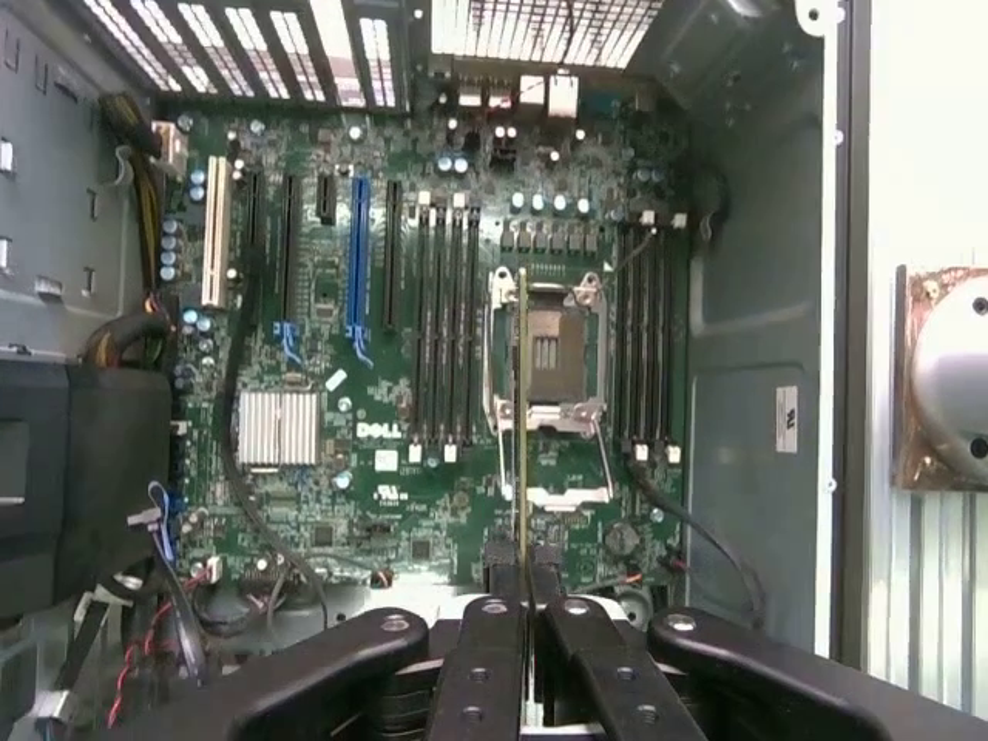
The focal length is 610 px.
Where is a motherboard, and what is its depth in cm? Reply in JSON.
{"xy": [403, 232], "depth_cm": 37.0}
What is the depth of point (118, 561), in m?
0.28
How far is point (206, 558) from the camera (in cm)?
35.7
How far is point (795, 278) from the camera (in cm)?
27.6
